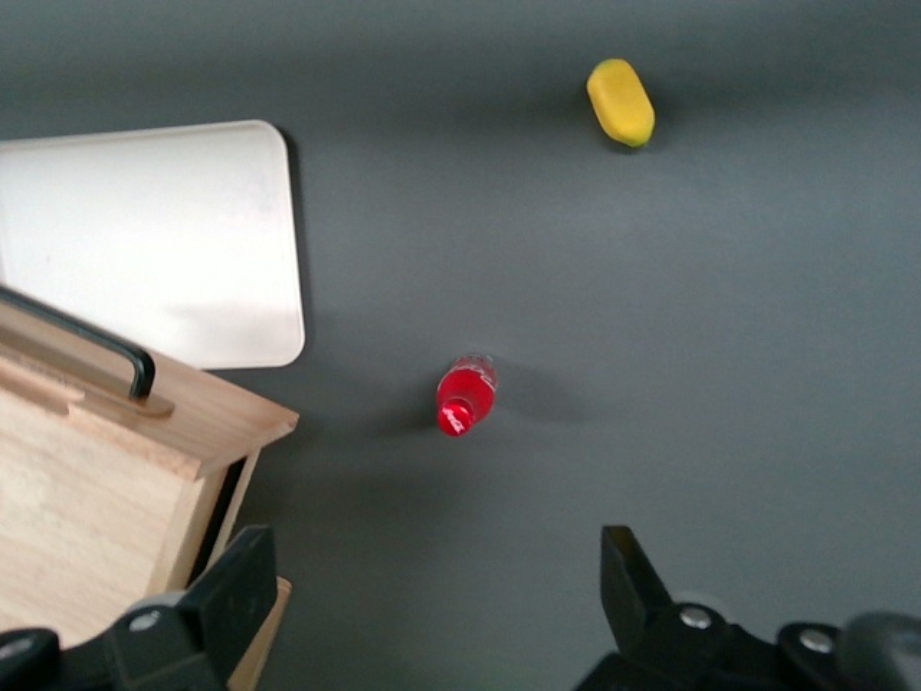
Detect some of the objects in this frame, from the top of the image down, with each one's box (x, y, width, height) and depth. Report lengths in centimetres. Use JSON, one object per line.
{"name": "yellow mango", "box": [587, 59, 68, 88], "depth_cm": 52.8}
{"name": "white tray", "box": [0, 121, 305, 248], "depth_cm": 63.2}
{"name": "wooden box", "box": [0, 302, 298, 344], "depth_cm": 38.5}
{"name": "red bottle", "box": [436, 354, 62, 82], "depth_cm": 46.3}

